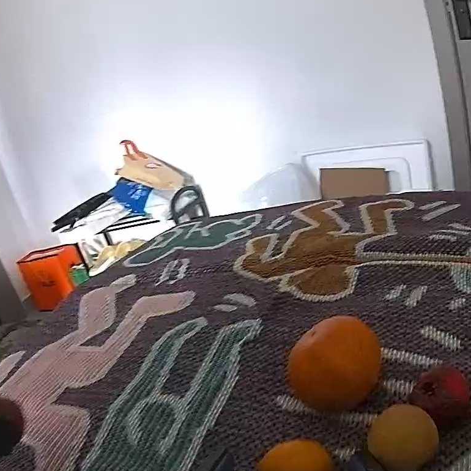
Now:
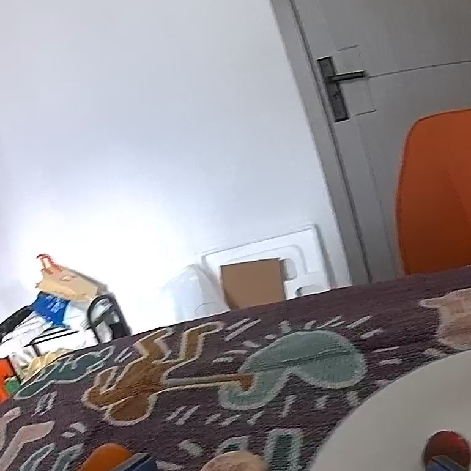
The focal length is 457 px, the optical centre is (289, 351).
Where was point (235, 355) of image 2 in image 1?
[456, 235]
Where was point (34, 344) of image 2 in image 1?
[107, 232]
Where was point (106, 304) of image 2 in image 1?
[191, 196]
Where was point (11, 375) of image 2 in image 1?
[78, 263]
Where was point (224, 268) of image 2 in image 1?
[324, 171]
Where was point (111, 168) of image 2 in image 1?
[211, 56]
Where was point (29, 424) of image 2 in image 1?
[152, 294]
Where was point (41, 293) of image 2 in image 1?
[122, 179]
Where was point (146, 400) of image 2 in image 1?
[343, 273]
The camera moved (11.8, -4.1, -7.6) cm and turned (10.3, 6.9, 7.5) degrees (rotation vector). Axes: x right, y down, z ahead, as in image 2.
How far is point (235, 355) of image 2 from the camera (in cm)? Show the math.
Same point in image 1: (456, 235)
Lens distortion: too large to triangulate
Estimated depth: about 39.1 cm
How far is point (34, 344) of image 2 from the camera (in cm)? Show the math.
Same point in image 1: (107, 232)
Lens distortion: too large to triangulate
Estimated depth: about 187.1 cm
